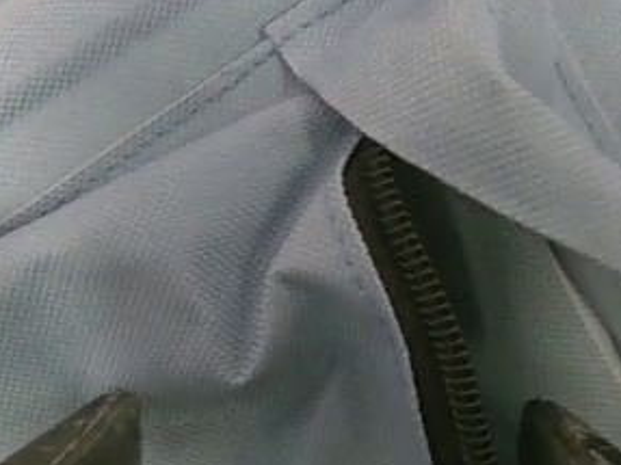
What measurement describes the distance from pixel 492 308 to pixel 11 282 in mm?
71

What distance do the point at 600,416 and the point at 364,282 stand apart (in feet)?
0.134

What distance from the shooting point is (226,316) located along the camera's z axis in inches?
5.43

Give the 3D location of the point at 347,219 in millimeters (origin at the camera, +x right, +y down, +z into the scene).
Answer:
(5, -2, 131)

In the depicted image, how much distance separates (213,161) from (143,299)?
23 millimetres

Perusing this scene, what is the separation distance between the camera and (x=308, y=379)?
13.9 centimetres

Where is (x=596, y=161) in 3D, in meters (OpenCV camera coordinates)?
(0.038, -0.009, 0.124)

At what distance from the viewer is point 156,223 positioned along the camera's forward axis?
0.451 ft

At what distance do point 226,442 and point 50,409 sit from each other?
0.027 metres

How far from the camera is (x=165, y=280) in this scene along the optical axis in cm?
13.8

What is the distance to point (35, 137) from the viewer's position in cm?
13.9

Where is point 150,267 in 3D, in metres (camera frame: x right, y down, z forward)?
(-0.023, 0.005, 0.138)

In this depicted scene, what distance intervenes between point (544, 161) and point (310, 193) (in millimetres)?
33

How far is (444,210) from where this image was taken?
137 millimetres

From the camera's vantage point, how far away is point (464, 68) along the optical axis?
0.413 feet

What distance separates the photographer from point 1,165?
5.49 inches

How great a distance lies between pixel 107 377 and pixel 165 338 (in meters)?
0.011

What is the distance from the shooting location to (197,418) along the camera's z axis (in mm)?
141
